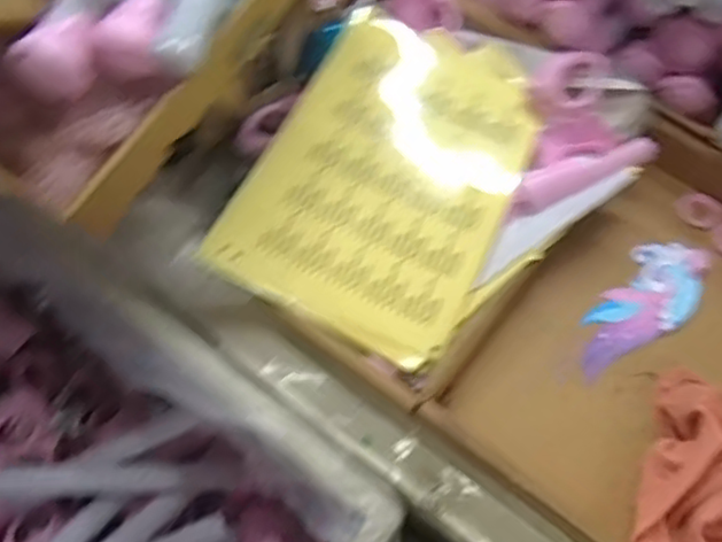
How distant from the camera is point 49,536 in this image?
80.8 cm

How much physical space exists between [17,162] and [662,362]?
1.864ft

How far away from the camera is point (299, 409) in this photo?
66.2 cm

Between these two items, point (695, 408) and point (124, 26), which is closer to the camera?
point (124, 26)

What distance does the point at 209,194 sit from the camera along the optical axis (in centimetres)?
71.6

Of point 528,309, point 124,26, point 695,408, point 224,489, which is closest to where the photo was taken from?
point 124,26

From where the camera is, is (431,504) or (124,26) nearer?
(124,26)

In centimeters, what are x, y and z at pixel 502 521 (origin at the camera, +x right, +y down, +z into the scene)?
(11.9, 21.1, 62.1)

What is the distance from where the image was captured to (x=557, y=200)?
0.681 m

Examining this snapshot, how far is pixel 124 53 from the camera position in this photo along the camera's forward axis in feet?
1.822

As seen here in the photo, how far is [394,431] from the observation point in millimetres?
652

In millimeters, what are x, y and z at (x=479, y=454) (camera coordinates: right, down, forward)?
(96, 149, 602)

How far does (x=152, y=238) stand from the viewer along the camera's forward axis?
25.81 inches

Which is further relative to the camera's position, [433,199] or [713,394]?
[433,199]

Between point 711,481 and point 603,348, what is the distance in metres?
0.145

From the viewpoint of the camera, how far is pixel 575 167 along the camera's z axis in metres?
0.674

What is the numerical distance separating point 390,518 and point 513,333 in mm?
196

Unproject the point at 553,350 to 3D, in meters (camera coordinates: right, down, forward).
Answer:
(0.176, 0.073, 0.674)

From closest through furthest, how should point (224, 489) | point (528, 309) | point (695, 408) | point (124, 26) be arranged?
point (124, 26) < point (695, 408) < point (528, 309) < point (224, 489)

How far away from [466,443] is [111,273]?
0.341 metres

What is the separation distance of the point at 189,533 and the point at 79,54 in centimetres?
50.5

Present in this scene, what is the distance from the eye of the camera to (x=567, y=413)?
648mm

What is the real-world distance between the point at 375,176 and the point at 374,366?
180mm
